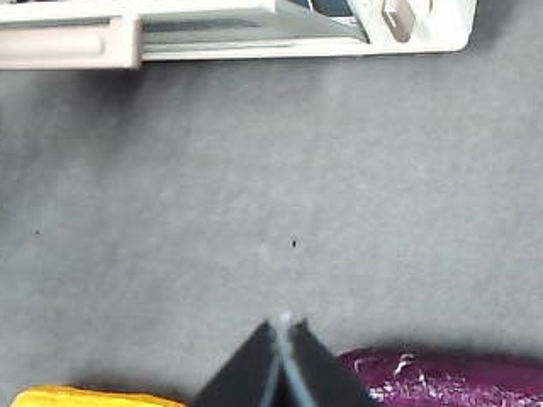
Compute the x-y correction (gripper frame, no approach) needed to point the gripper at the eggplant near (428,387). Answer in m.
Move the gripper 0.072 m right and 0.164 m down.

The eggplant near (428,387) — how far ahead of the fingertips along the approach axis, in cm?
Something like 21.4 cm.

